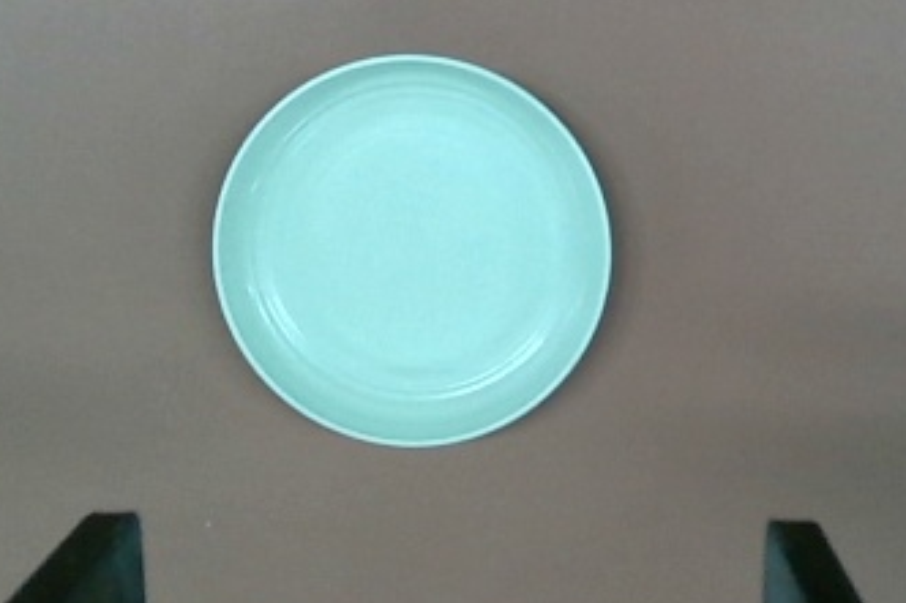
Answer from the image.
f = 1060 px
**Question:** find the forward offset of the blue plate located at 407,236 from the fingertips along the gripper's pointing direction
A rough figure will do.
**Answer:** 0.38 metres.

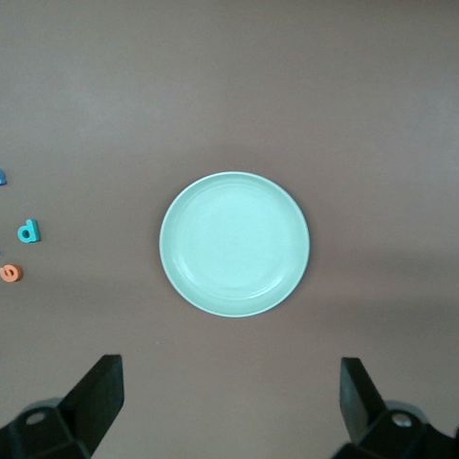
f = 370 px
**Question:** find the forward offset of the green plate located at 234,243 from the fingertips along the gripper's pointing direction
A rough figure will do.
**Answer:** 0.35 metres.

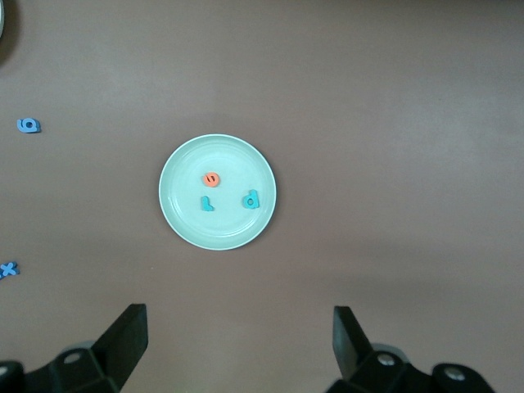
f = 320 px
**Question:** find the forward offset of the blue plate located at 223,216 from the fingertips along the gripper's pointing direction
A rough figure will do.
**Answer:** 0.40 metres.

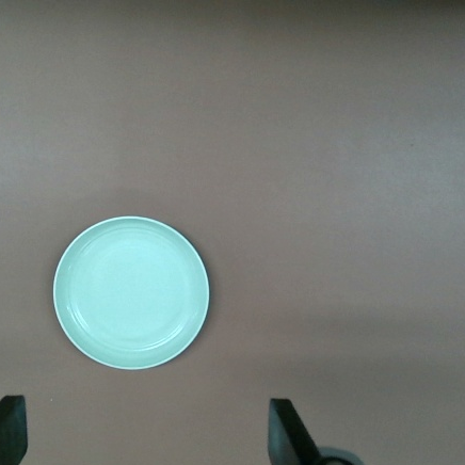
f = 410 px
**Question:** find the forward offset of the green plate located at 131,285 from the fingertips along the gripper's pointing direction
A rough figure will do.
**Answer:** 0.38 metres.

